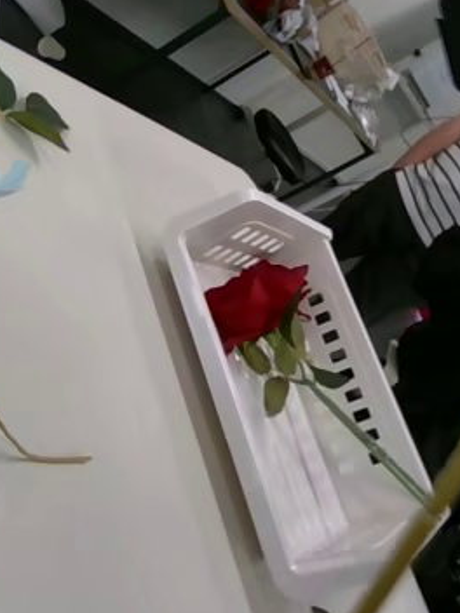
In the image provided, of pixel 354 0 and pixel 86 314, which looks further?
pixel 354 0

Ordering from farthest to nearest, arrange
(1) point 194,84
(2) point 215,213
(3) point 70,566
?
(1) point 194,84
(2) point 215,213
(3) point 70,566

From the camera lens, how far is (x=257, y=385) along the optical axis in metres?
0.771

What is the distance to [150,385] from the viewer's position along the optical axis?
0.602 meters

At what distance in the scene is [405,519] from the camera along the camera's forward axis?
2.535ft

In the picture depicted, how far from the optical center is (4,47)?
608 millimetres

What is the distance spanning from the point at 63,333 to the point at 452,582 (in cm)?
73.6

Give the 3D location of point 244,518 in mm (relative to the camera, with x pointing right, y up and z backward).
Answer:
(13, -191, -654)

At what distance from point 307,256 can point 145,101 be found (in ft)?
7.045

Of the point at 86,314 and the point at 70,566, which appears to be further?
the point at 86,314

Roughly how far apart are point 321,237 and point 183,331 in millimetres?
259

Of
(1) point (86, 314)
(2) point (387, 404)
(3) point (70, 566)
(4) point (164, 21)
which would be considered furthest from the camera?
(4) point (164, 21)

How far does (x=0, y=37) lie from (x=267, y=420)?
178.2 centimetres

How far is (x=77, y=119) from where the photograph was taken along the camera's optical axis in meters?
0.682

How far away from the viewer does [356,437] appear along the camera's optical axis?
0.848 m

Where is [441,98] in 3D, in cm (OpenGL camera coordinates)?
(125.3, 123.4, -397.2)

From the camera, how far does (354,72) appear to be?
109.92 inches

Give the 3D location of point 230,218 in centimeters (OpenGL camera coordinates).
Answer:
(0.1, 9.2, -70.5)

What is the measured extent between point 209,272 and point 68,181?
0.739ft

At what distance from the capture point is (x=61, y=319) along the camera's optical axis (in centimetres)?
52.8

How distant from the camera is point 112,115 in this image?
2.480ft

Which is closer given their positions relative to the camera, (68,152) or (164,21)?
(68,152)

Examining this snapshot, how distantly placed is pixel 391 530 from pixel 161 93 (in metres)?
2.635
